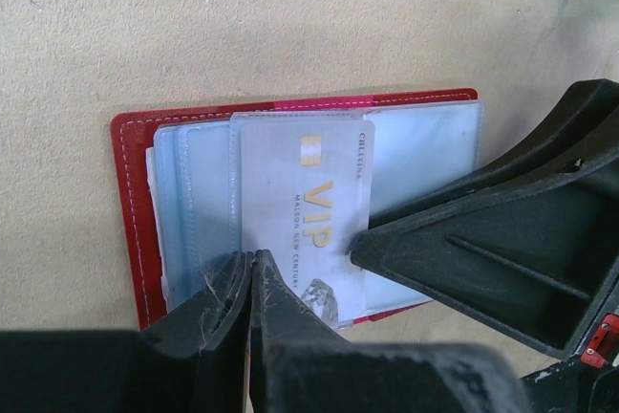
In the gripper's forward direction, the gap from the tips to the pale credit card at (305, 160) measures 0.028 m.
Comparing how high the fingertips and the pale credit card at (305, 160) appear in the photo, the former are lower.
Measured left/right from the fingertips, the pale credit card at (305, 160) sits 0.019 m to the right.
